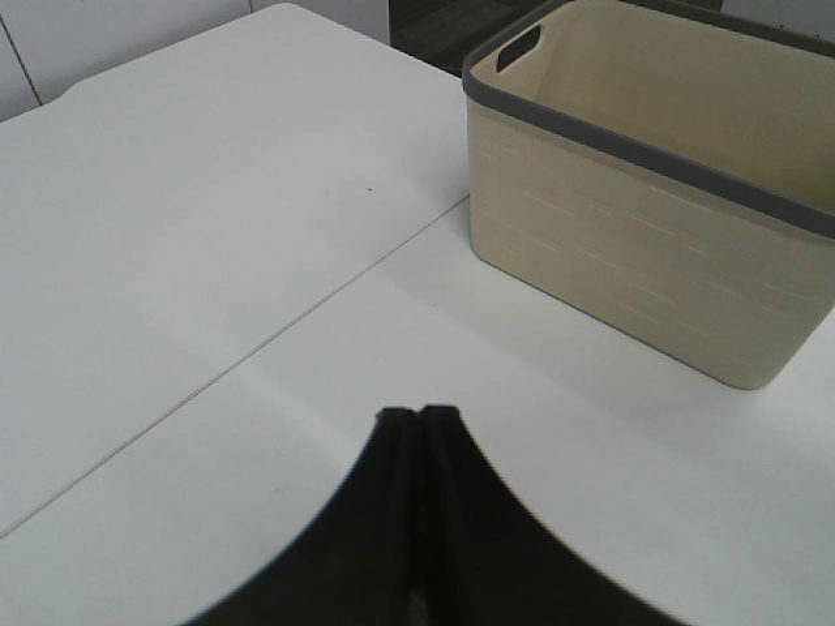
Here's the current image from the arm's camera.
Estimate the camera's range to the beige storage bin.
18.2 in
